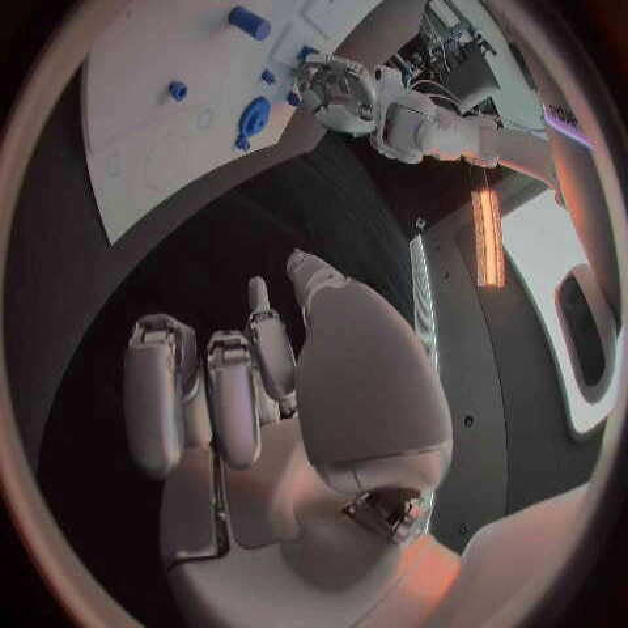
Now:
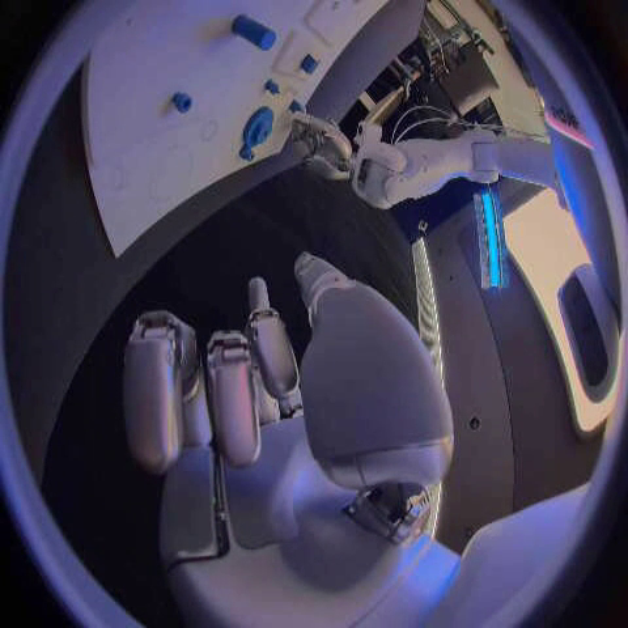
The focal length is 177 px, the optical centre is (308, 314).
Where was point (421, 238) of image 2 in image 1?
[419, 235]
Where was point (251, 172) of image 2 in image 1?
[248, 161]
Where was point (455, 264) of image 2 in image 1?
[453, 264]
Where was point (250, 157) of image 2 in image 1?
[246, 147]
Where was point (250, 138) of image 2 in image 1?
[246, 127]
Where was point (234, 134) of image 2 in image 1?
[230, 123]
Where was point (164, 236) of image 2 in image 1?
[159, 224]
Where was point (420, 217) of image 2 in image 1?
[418, 215]
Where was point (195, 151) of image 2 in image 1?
[191, 138]
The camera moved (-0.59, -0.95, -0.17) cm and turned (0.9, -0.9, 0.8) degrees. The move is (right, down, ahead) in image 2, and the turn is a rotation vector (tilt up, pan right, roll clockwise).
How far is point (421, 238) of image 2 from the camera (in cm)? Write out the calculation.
Match in image 1: (419, 235)
Lens distortion: too large to triangulate
Depth ≈ 282.2 cm
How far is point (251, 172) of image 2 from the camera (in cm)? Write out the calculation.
Match in image 1: (248, 161)
Lens distortion: too large to triangulate
Depth ≈ 35.5 cm
